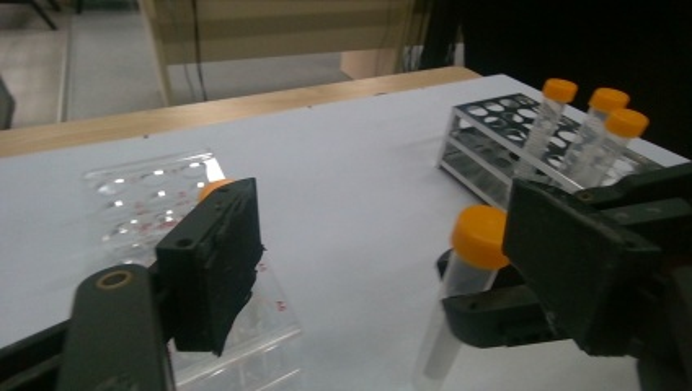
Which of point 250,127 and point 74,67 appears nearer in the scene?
point 250,127

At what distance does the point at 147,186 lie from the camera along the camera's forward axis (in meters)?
0.217

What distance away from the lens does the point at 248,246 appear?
91 millimetres

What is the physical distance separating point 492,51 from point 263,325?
1.509 meters

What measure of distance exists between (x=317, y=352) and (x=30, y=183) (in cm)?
29.7

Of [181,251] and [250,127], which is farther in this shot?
[250,127]

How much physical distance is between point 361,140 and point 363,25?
143.6 cm

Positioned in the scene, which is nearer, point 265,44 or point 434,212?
point 434,212

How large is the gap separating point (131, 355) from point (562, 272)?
81 millimetres

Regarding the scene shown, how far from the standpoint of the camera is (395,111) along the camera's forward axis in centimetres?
48.5

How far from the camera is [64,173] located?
0.325 m

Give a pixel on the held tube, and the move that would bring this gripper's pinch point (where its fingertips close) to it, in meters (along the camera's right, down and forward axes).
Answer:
(465, 285), offset (0.035, 0.031, 0.019)

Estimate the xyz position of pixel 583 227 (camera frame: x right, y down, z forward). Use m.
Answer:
(0.046, 0.006, 0.069)

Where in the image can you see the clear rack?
(154, 196)

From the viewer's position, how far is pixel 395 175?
0.373 metres

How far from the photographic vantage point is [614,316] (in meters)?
0.066

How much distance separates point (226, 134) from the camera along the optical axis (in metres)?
0.402

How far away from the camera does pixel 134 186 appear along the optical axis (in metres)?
0.216

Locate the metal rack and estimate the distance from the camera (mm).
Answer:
[490, 123], 327 mm

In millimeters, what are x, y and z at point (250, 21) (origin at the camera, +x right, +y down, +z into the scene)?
(-390, -712, 1442)
